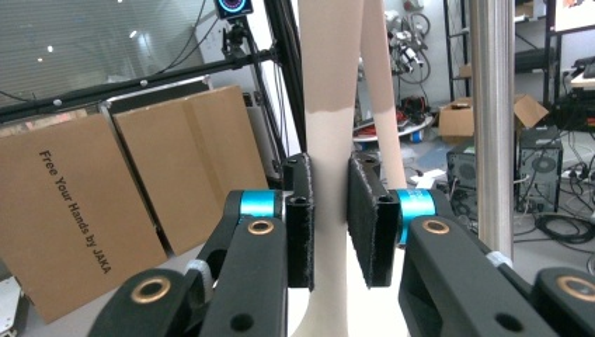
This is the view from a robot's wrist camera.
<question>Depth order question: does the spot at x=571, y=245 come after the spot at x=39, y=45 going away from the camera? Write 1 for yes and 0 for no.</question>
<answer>0</answer>
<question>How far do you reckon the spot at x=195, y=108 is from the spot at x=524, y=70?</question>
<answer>about 8.0ft</answer>
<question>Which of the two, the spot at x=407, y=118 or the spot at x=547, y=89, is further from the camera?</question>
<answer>the spot at x=407, y=118</answer>
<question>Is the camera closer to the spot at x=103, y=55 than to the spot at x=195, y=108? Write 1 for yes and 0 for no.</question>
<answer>0</answer>
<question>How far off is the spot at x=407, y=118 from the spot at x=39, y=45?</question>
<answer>about 9.6ft</answer>
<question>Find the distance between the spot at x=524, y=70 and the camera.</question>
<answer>about 7.6ft</answer>
